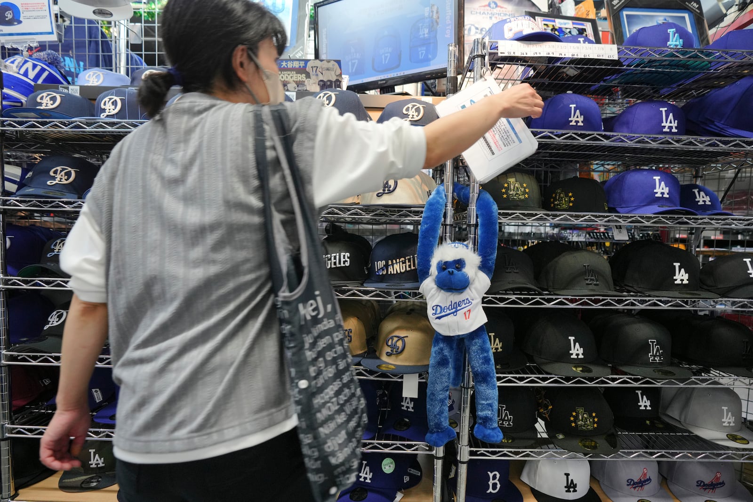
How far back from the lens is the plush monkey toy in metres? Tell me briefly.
I'd say 0.941 m.
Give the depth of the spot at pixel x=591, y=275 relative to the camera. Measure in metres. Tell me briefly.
Depth: 1.069 m.
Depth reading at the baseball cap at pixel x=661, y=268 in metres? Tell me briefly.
1.088 m.
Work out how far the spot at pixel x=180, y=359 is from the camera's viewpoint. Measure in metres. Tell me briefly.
It's about 0.515 m away.
